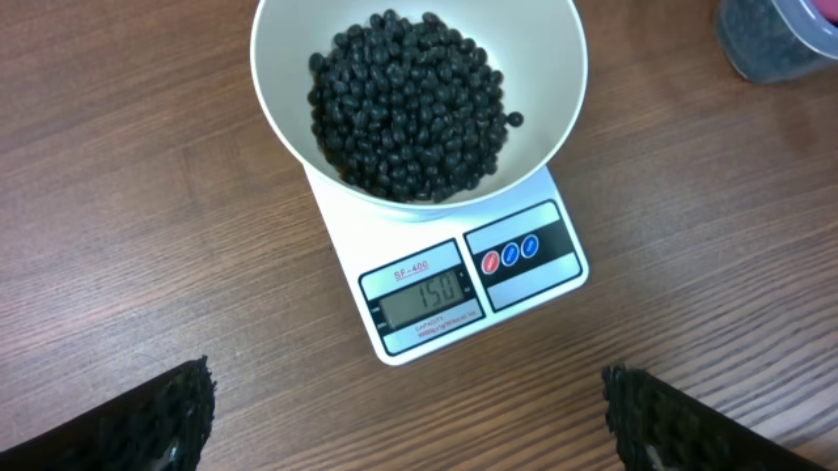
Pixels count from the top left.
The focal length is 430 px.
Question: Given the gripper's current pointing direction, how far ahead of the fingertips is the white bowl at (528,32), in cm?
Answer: 20.8 cm or so.

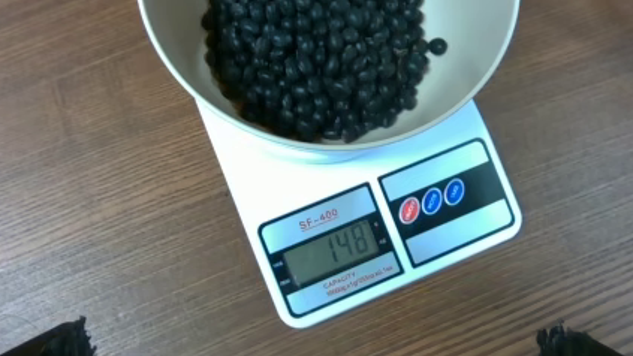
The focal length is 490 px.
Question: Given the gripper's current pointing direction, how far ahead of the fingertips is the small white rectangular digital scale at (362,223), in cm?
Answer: 16.5 cm or so.

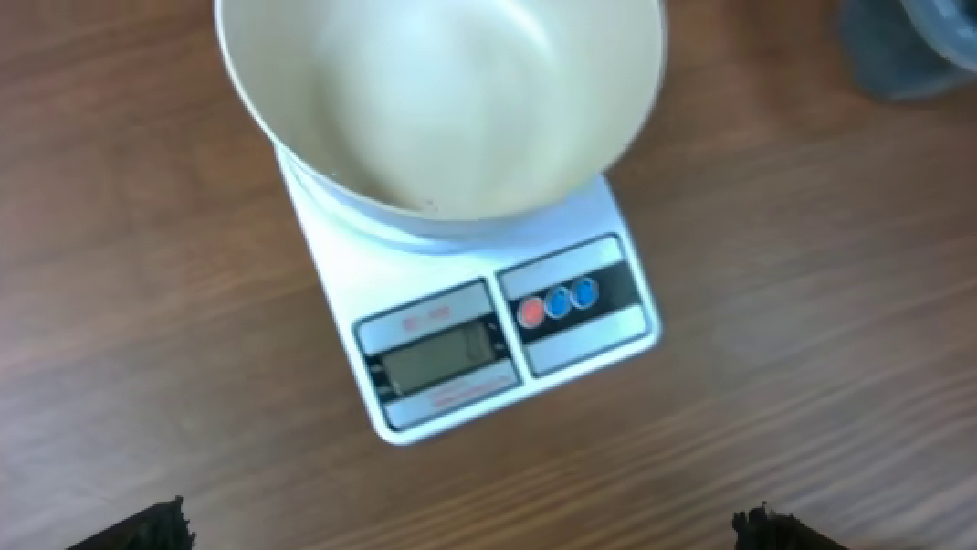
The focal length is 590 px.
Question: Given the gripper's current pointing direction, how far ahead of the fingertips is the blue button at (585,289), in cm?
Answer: 20.5 cm or so.

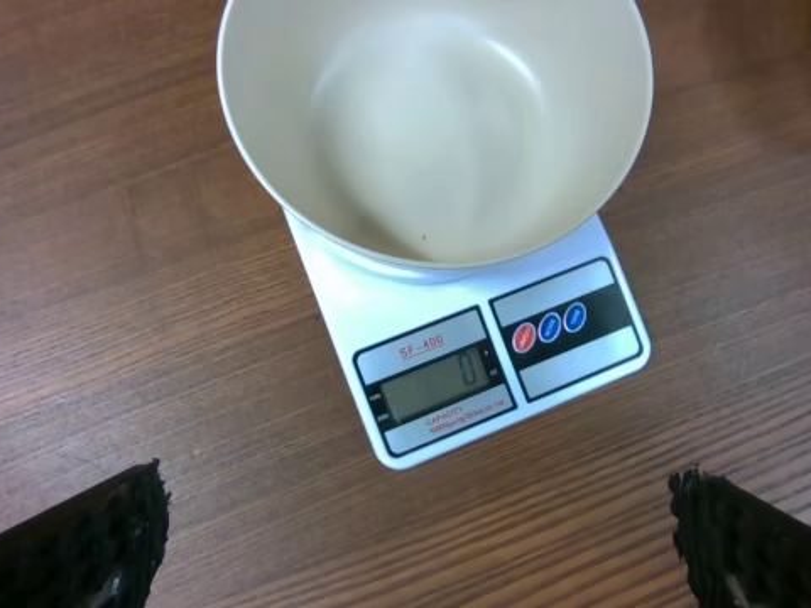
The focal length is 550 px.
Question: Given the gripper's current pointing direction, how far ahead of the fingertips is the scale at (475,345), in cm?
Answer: 16.6 cm or so.

